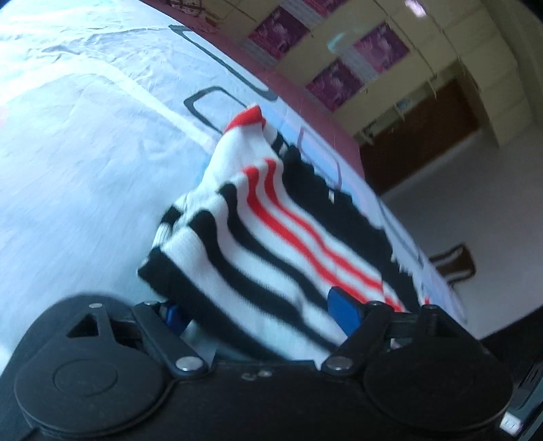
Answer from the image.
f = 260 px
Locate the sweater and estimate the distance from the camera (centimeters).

(x=271, y=231), 19.4 centimeters

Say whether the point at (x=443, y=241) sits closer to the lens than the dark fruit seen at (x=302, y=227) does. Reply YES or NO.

No dark fruit in this image.

